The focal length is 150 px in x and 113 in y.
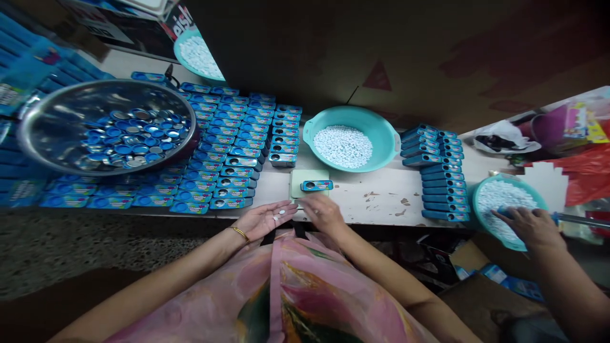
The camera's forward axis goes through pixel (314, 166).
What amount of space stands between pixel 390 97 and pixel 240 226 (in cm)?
61.5

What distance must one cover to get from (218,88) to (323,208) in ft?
1.916

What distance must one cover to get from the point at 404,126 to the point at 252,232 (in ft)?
2.487

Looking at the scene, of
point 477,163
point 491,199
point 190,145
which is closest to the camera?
point 190,145

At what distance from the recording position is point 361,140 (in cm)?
61.3

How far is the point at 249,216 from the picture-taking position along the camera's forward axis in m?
0.299

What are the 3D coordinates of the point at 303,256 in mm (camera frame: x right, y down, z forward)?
(-14, 154, 195)

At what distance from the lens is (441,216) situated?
20.48 inches

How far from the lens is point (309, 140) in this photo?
18.27 inches

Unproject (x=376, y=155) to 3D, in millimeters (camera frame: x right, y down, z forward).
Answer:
(235, -65, 576)

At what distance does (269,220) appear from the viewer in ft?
1.111

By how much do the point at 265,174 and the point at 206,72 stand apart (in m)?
0.469

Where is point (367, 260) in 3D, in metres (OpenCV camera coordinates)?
(0.094, 0.221, 0.270)

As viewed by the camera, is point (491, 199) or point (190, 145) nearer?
point (190, 145)

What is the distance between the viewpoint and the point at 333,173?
55.9 cm

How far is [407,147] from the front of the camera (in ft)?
2.026

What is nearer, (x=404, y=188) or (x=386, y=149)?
(x=386, y=149)

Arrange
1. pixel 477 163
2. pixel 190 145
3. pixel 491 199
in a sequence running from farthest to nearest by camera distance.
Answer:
pixel 477 163 > pixel 491 199 > pixel 190 145

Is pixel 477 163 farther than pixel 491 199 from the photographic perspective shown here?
Yes

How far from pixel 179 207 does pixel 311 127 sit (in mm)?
468

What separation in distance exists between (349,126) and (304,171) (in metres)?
0.317

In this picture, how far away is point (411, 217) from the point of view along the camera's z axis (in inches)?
22.80

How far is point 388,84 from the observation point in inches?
16.31
